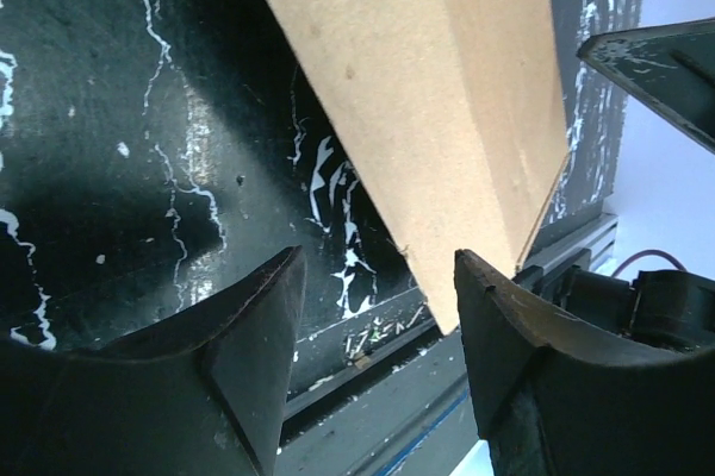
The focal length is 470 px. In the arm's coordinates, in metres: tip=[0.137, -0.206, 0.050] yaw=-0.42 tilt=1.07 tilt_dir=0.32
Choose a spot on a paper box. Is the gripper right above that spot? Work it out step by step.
Paper box: at (411, 11)
Going straight down, the gripper lands at: (283, 233)
Error right in the image ≈ 0.011 m
Error up in the image ≈ 0.076 m
Image right, in the arm's axes = (cos(yaw), sin(yaw)) = (cos(-0.42), sin(-0.42)) = (0.913, -0.408)
Image up, in the arm's axes = (-sin(yaw), cos(yaw)) = (0.408, 0.913)
Move = error right · image right + error up · image up = 0.011 · (0.913, -0.408) + 0.076 · (0.408, 0.913) = (0.041, 0.065) m
Goal = tip + move = (0.137, -0.206) + (0.041, 0.065) = (0.178, -0.141) m
Length of the move = √(0.041² + 0.065²) = 0.077 m
Lined up (within 0.02 m)? 0.077 ≥ 0.02, so no
